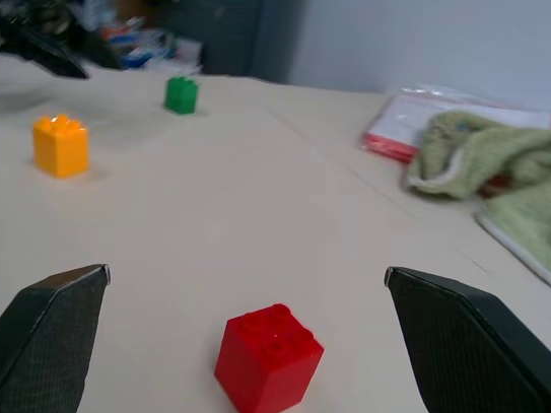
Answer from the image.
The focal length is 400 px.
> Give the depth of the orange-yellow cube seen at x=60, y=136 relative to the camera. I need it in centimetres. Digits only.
30.4
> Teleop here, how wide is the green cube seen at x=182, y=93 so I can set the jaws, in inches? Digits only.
1.5
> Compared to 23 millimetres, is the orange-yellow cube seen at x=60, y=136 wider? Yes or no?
Yes.
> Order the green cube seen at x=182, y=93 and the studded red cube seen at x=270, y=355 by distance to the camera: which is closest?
studded red cube
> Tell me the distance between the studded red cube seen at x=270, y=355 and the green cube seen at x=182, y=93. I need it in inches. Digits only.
16.8
